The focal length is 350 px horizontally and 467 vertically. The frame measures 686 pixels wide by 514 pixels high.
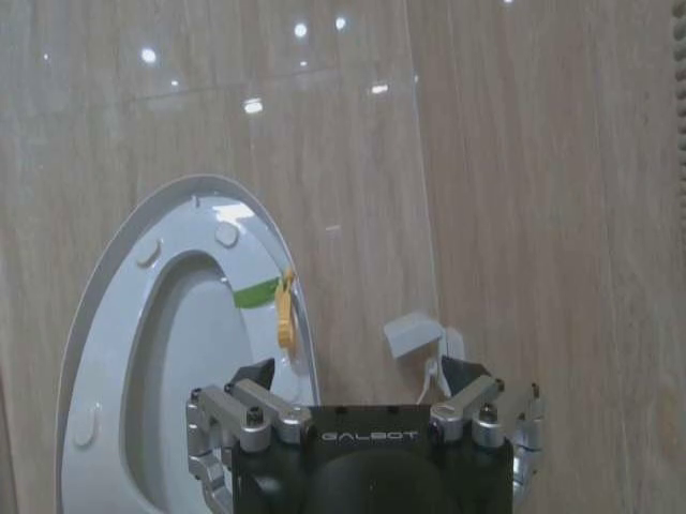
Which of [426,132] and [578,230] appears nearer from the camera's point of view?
[578,230]

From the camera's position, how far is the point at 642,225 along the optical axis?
0.333 meters

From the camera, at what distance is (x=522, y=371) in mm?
573

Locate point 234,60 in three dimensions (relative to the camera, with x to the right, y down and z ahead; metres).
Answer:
(-0.271, -0.377, 0.865)

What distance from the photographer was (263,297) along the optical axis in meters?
0.537

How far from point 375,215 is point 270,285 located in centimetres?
39.7

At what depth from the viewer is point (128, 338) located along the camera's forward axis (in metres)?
0.527

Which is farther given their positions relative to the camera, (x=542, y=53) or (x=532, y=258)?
(x=532, y=258)

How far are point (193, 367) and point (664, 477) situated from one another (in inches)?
24.05

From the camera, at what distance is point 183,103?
0.853 m

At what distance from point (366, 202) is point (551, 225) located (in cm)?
46.1

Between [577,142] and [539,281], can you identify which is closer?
[577,142]

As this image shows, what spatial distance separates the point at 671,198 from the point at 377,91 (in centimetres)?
67.9

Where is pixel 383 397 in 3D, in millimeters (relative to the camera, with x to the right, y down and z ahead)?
(97, 248, 837)

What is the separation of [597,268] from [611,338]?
6.1cm

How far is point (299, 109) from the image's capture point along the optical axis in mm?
871

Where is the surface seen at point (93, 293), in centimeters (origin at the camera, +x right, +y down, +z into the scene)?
(-39.7, 3.9, 55.0)

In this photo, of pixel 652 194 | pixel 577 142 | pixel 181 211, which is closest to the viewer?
pixel 652 194

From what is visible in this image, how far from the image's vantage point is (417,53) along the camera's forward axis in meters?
0.881

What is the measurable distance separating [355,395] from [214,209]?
18.32 inches

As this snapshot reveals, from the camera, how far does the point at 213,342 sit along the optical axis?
57.8 centimetres

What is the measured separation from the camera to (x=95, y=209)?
835 millimetres

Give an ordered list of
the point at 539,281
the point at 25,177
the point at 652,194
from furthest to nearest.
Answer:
the point at 25,177
the point at 539,281
the point at 652,194
